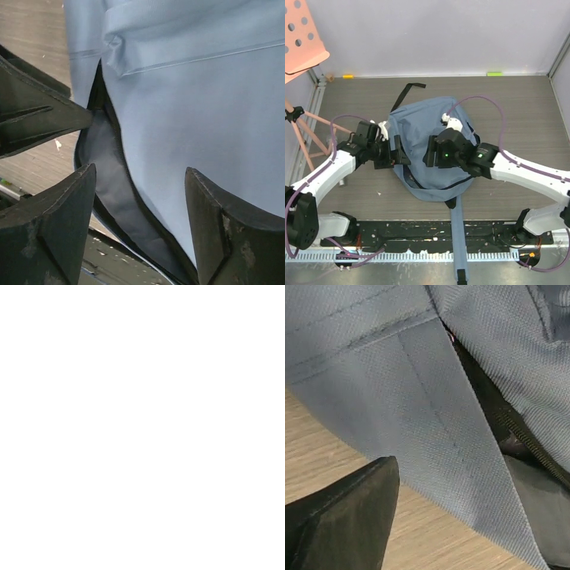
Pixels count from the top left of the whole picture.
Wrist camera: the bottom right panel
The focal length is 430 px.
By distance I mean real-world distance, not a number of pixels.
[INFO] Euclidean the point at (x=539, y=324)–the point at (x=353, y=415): 7cm
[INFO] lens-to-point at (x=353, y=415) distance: 16cm
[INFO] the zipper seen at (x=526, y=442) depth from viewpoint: 19cm
